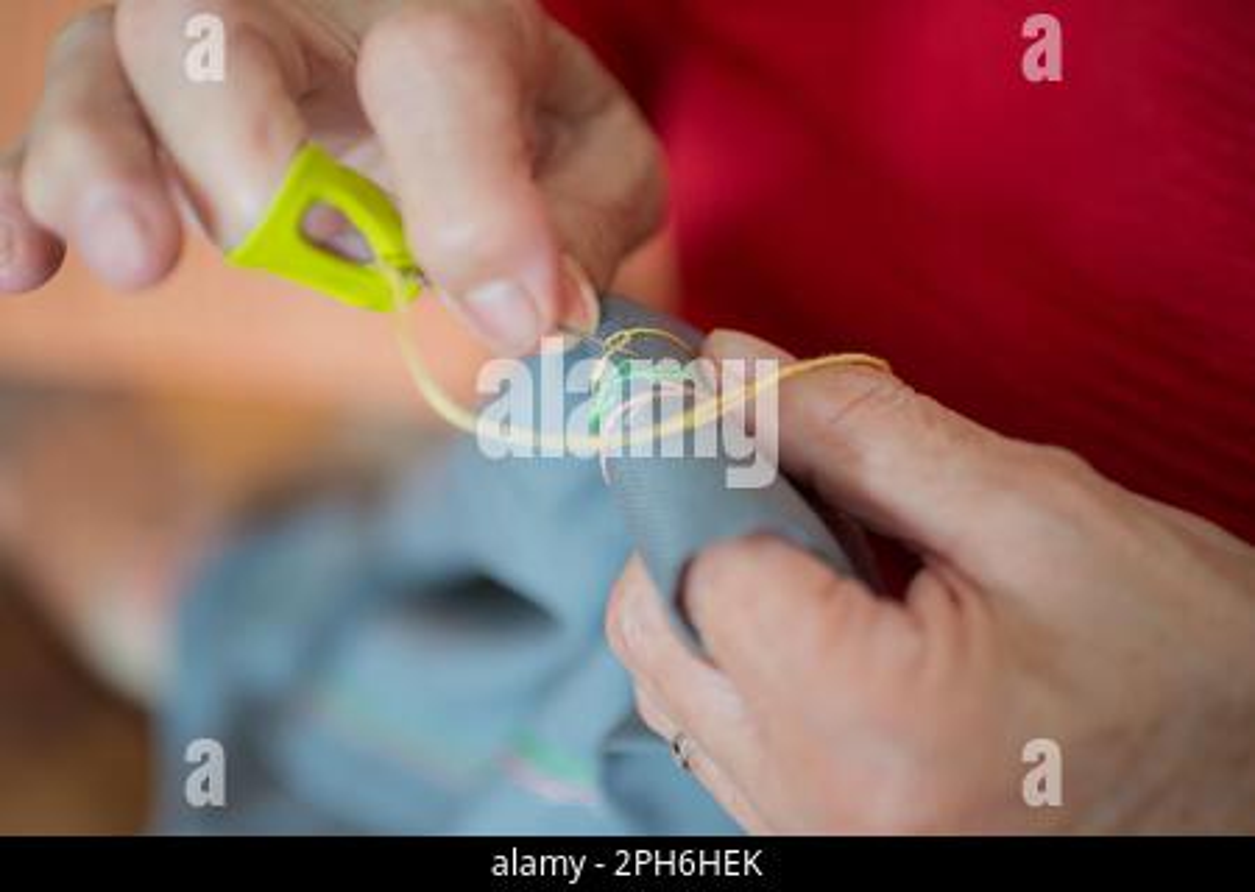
The distance from the camera to the green plastic hook tool is 43 cm.
Along the camera's viewing axis, the yellow thread at <609, 349> is 43 cm out.
